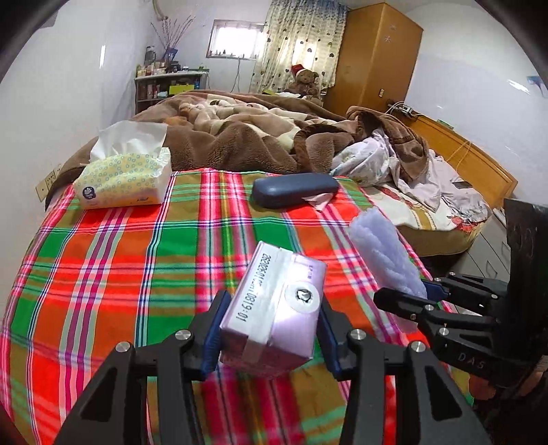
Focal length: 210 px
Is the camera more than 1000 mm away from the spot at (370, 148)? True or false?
False.
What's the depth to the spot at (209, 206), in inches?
I'd say 10.2 in.
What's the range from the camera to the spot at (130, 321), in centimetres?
Approximately 13.5 cm.
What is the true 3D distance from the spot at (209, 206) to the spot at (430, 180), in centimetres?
Roughly 109.6 cm in a straight line.
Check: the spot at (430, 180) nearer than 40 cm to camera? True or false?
False.
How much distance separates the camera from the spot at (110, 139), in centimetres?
Around 20.8 cm.
